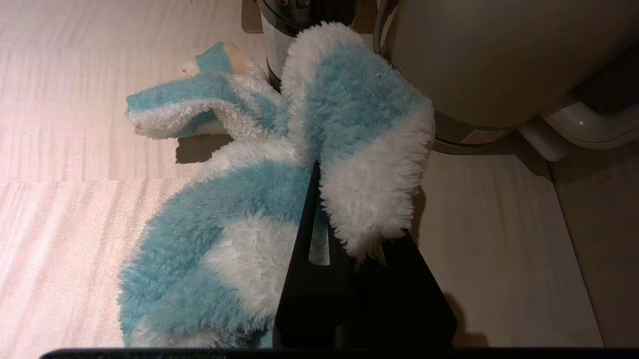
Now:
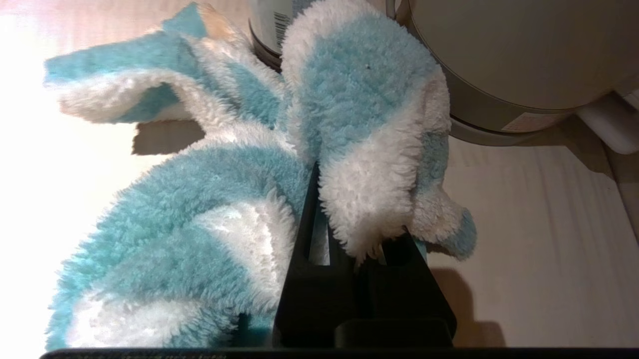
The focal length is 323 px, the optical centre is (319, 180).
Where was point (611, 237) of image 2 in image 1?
[549, 226]
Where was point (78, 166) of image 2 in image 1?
[134, 171]
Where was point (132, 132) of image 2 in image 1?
[175, 144]
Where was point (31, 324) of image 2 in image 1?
[105, 289]
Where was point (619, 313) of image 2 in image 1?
[552, 283]
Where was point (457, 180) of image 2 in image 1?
[429, 181]
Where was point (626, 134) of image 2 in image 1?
[551, 146]
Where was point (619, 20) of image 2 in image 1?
[523, 71]
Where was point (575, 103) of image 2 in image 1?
[513, 123]
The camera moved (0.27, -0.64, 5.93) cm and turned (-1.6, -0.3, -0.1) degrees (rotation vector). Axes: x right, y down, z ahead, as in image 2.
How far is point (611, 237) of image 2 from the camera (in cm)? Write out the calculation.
Match in image 1: (549, 226)
Lens distortion: small
Corrected for the turn = (549, 226) rotated by (1.6, 0.3, 0.1) degrees = (551, 217)
Parallax in x = 551 − 611 = -60 px
Pixels from centre = 551 − 319 = 232 px
Depth = (focal length × move right − pixels from centre × move ahead) / parallax = (323 × 0.27 − 232 × 5.93) / (-60) = (87.21 − 1375.76) / (-60) = -1288.55 / (-60) = 21.5 cm
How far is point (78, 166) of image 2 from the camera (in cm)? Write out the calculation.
Match in image 1: (134, 171)
Lens distortion: small
Corrected for the turn = (134, 171) rotated by (1.6, 0.3, 0.1) degrees = (136, 162)
Parallax in x = 136 − 78 = 58 px
Pixels from centre = 136 − 319 = -183 px
Depth = (focal length × move right − pixels from centre × move ahead) / parallax = (323 × 0.27 − (-183) × 5.93) / 58 = (87.21 − (-1085.19)) / 58 = 1172.4 / 58 = 20.2 cm
